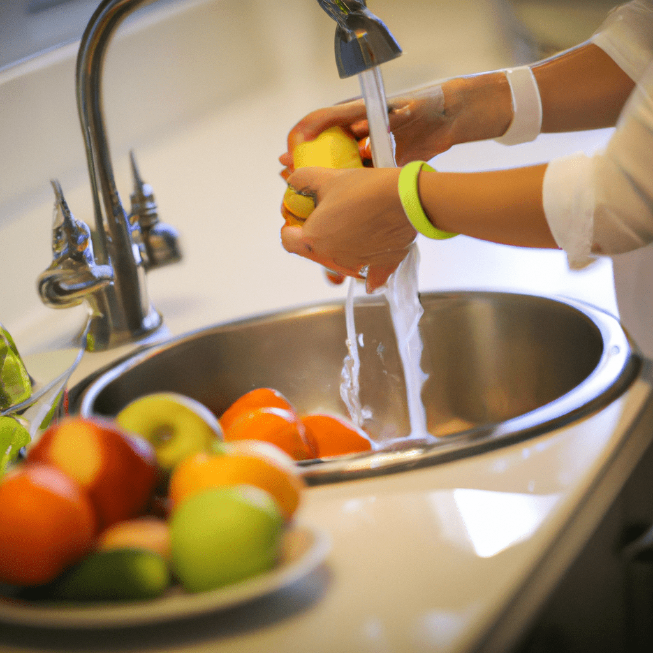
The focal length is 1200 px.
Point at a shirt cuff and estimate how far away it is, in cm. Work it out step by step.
Pixel: (571, 206)
Endpoints: (565, 157), (576, 268)
Size in pixels = √((576 − 565)² + (268 − 157)²) = 112 px
True size ≈ 8.0 cm
Distance = focal length × true size / size in pixels = 1200 × 8.0 / 112 = 85.7 cm
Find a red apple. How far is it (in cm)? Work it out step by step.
Pixel: (101, 465)
Endpoints: (48, 429), (150, 498)
Size in pixels = √((150 − 48)² + (498 − 429)²) = 123 px
True size ≈ 7.2 cm
Distance = focal length × true size / size in pixels = 1200 × 7.2 / 123 = 70.2 cm
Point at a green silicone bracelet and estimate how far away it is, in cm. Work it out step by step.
Pixel: (414, 201)
Endpoints: (405, 165), (430, 238)
Size in pixels = √((430 − 405)² + (238 − 165)²) = 77 px
True size ≈ 6.0 cm
Distance = focal length × true size / size in pixels = 1200 × 6.0 / 77 = 93.5 cm
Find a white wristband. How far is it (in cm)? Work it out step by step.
Pixel: (523, 107)
Endpoints: (521, 142), (524, 66)
Size in pixels = √((524 − 521)² + (142 − 66)²) = 76 px
True size ≈ 7.5 cm
Distance = focal length × true size / size in pixels = 1200 × 7.5 / 76 = 118.4 cm
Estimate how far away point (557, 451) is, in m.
0.835
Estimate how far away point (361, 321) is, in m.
1.276
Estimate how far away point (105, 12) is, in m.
1.105
